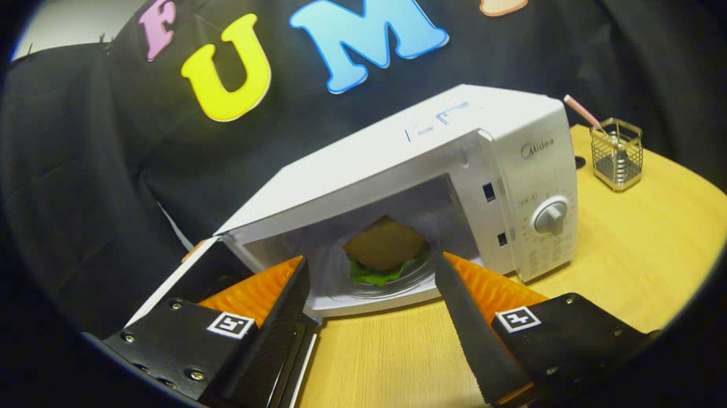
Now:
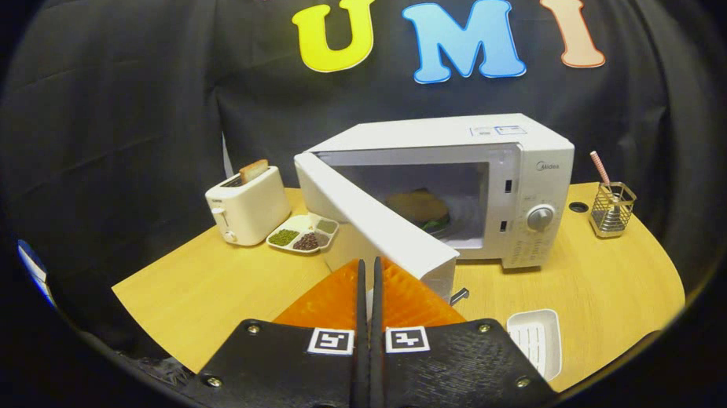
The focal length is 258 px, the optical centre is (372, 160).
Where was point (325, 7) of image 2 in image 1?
[209, 47]
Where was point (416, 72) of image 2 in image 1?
[328, 83]
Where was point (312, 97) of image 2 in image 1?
[233, 151]
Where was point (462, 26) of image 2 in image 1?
[360, 13]
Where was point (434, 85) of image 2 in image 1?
[353, 89]
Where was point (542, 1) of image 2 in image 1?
out of view
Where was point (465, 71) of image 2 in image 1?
[382, 61]
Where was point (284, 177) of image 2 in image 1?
hidden
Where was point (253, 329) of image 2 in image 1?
on the gripper
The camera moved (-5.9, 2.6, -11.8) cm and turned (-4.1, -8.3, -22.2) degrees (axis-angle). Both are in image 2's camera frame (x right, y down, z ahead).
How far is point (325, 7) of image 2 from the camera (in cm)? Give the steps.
Match in image 1: (209, 47)
Lens distortion: too large to triangulate
Estimated depth ≈ 74.9 cm
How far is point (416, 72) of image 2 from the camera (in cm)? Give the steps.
Match in image 1: (328, 83)
Lens distortion: too large to triangulate
Estimated depth ≈ 72.8 cm
